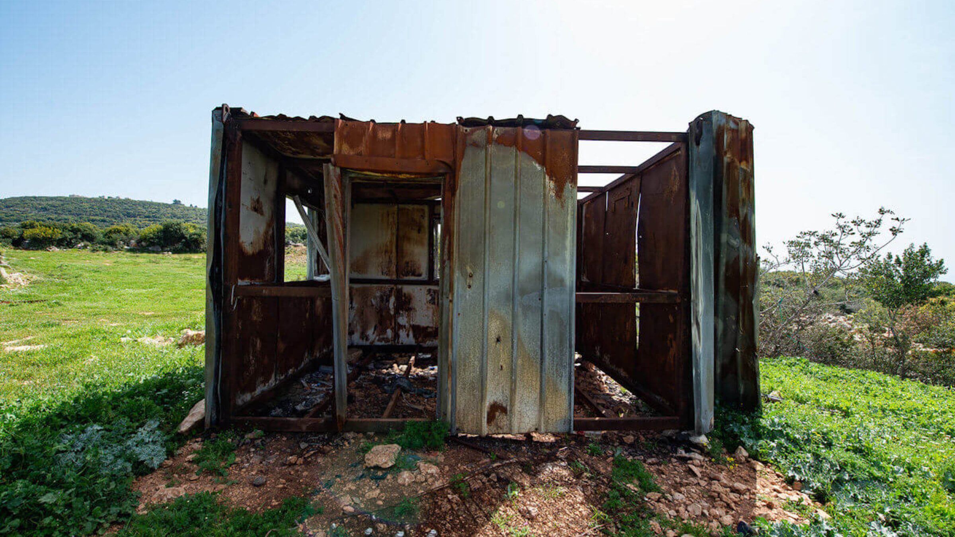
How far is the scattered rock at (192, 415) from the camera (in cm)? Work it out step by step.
Opposite edges: (205, 401), (177, 431)
Physical size ~ 38.3 cm
Apparent size = sqrt((205 - 177)**2 + (431 - 401)**2) = 41 px
Focal length ~ 360 px
Depth = focal length * physical size / apparent size = 360 * 38.3 / 41 = 336.3 cm
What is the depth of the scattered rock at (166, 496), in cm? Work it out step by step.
Opposite edges: (153, 495), (185, 494)
Physical size ~ 22.8 cm
Apparent size = sqrt((185 - 153)**2 + (495 - 494)**2) = 32 px
Depth = focal length * physical size / apparent size = 360 * 22.8 / 32 = 256.5 cm
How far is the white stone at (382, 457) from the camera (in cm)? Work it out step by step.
Opposite edges: (364, 456), (398, 456)
Physical size ~ 27.2 cm
Apparent size = 398 - 364 = 34 px
Depth = focal length * physical size / apparent size = 360 * 27.2 / 34 = 288.0 cm
